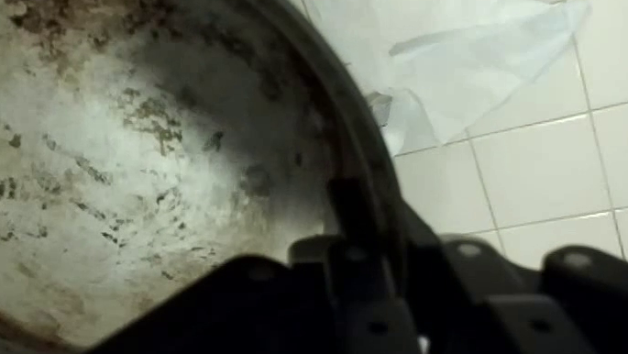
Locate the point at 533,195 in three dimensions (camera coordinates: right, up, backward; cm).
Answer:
(22.1, -1.8, -71.6)

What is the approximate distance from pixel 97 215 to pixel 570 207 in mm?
607

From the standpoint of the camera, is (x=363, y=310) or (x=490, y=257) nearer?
(x=363, y=310)

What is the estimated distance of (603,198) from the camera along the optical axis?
0.704 meters

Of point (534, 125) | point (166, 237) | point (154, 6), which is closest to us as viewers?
point (154, 6)

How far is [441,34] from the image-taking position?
637 millimetres

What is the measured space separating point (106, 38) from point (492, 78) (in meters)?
0.528

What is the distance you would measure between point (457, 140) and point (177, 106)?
54.1cm

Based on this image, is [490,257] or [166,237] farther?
[166,237]

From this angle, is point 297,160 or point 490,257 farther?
point 297,160

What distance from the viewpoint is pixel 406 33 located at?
64.1 cm

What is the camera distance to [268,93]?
0.584ft

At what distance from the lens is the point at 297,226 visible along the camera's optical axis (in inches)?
7.62

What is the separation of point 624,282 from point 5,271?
0.560ft

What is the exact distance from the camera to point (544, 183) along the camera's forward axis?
2.317ft

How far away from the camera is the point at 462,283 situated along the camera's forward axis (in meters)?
0.120

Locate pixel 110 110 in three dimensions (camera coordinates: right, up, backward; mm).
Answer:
(-59, 19, -191)

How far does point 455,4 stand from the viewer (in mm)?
621

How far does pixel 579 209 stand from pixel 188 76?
615 mm

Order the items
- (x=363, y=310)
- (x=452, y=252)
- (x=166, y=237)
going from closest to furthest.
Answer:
(x=363, y=310) → (x=452, y=252) → (x=166, y=237)

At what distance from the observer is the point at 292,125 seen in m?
0.181

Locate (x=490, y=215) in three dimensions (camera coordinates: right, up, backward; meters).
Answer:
(0.185, -0.040, -0.737)

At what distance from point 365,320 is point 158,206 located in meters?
0.114
